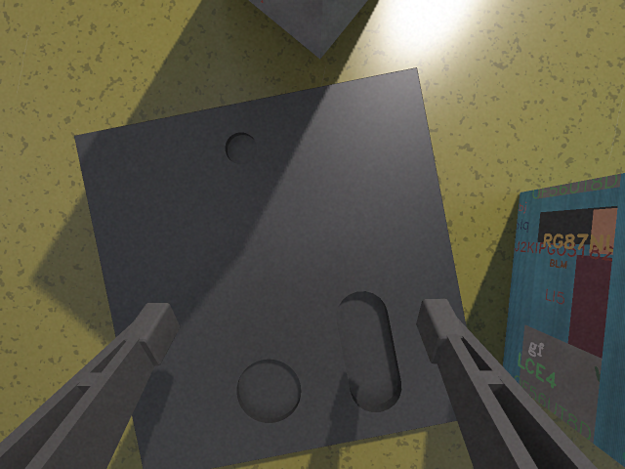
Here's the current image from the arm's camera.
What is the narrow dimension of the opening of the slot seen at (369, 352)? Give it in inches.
Approximately 1.0 inches
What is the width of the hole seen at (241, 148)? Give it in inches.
Approximately 0.6 inches
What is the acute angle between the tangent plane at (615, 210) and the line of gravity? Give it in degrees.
Approximately 0°
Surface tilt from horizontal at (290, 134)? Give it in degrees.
Approximately 0°
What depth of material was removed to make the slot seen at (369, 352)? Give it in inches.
Approximately 0.2 inches
